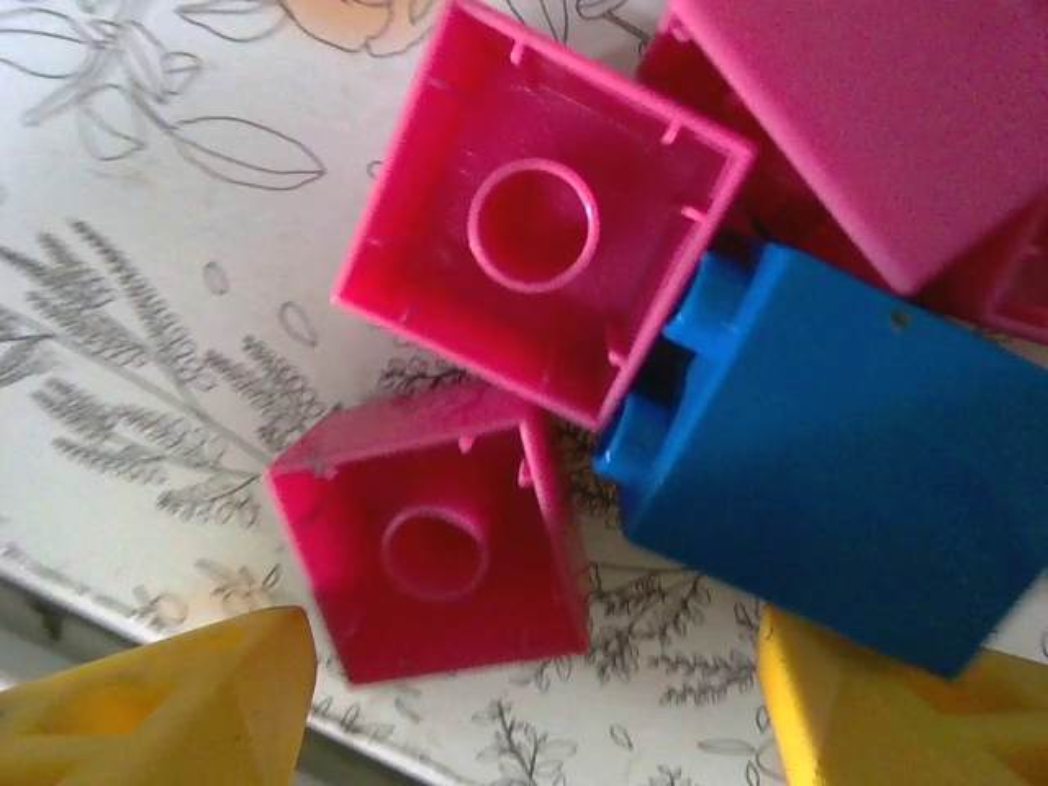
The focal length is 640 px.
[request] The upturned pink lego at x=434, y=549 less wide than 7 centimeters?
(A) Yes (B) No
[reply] A
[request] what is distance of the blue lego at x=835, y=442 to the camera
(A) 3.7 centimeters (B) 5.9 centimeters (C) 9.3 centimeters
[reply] B
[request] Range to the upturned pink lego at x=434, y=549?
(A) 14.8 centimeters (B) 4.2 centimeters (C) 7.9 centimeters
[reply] C
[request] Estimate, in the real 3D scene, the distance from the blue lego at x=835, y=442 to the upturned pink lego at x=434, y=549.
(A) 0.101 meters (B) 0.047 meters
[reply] B
